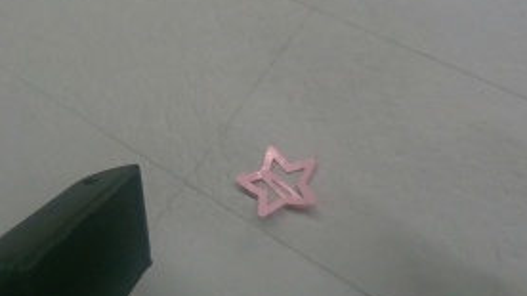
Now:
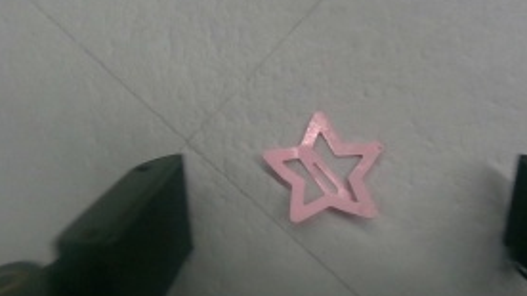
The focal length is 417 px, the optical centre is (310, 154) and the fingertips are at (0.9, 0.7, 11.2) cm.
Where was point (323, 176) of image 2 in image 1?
[279, 187]
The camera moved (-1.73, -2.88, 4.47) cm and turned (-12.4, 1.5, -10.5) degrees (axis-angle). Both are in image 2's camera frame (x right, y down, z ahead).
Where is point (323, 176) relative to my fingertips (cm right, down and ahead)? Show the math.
In image 1: (279, 187)
Lens distortion: small
Corrected for the turn = (279, 187) rotated by (12.4, -1.5, 10.5) degrees = (271, 89)
Shift in y = 89 − 176 = -87 px
Pixels from centre = 89 − 154 = -65 px
Depth = (focal length × move down − pixels from centre × move ahead) / shift = (417 × (-2.88) − (-65) × 4.47) / (-87) = (-1200.96 − (-290.55)) / (-87) = -910.41 / (-87) = 10.5 cm
Right of the camera = (x − centre x) × depth / focal length = (323 − 310) × 10.5 / 417 = 0.3 cm
Down from the camera = (y − centre y) × depth / focal length = (176 − 154) × 10.5 / 417 = 0.6 cm
Offset = (right, down, depth) − fingertips = (0.3, 0.6, 10.5) − (0.9, 0.7, 11.2) = (-0.6, -0.1, -0.7) cm
Between the fingers? yes
